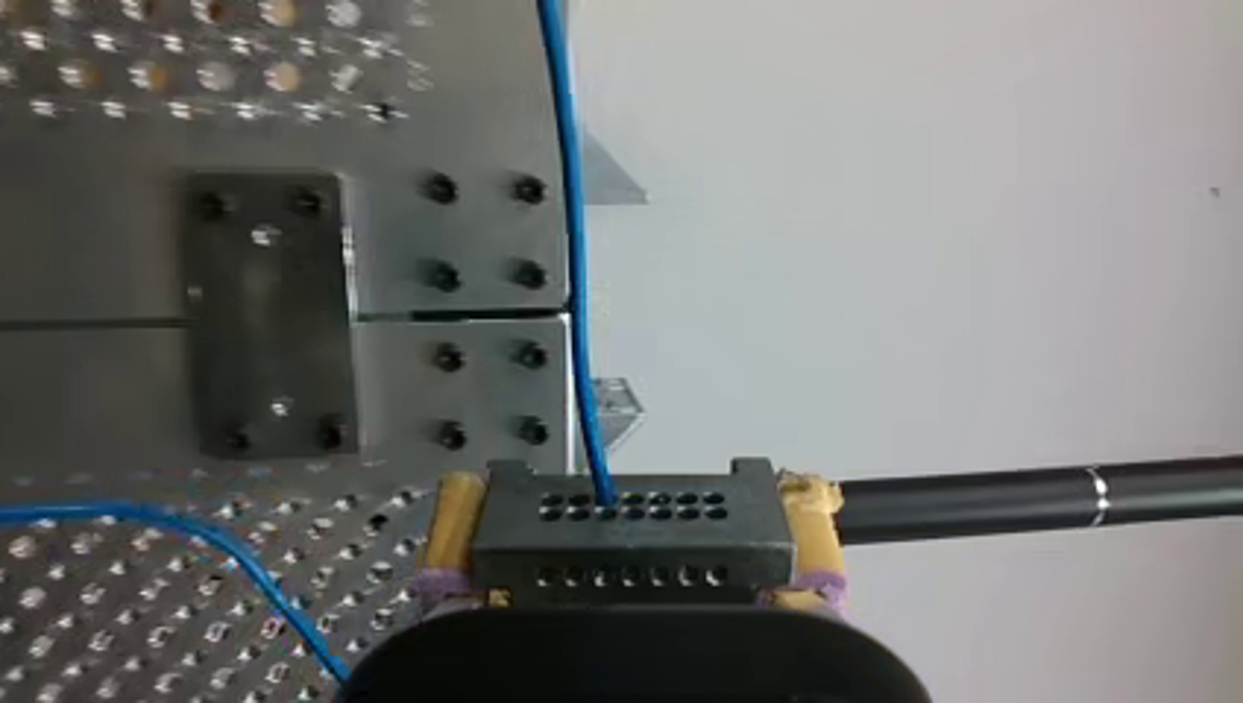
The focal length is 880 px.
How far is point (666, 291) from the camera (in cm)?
36.7
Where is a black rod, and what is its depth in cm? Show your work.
Pixel: (1024, 496)
Edge pixels: (1037, 471), (1041, 529)
Size in pixels = √((1041 - 1037)² + (529 - 471)²) = 58 px
Actual size ≈ 2.7 cm
Distance = focal length · actual size / size in pixels = 880 · 2.7 / 58 = 41.0 cm
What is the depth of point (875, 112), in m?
0.353
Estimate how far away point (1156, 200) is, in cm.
38.5
